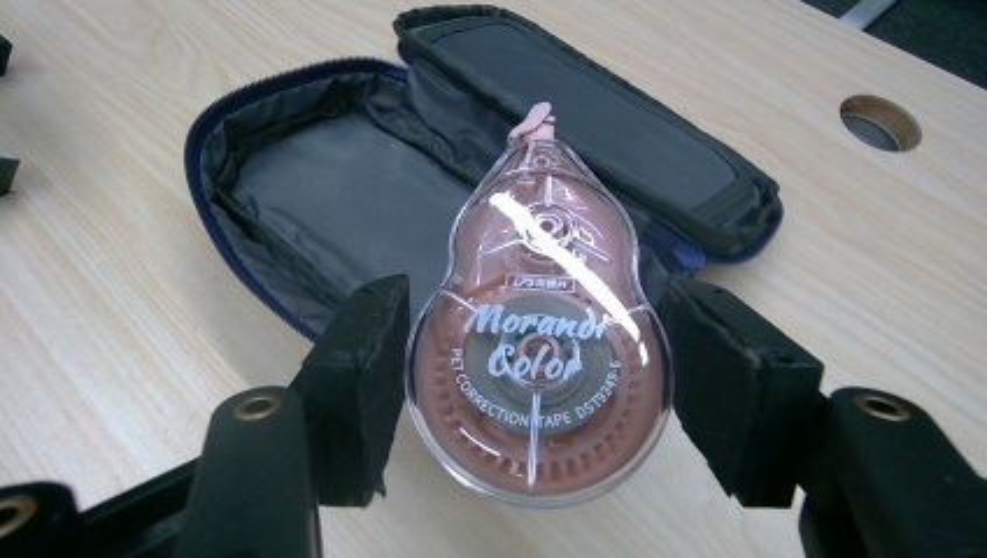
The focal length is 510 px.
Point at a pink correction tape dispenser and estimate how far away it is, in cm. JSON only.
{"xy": [538, 375], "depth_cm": 8.5}
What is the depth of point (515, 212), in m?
0.096
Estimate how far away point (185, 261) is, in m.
0.237
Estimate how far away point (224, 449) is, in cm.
5.9
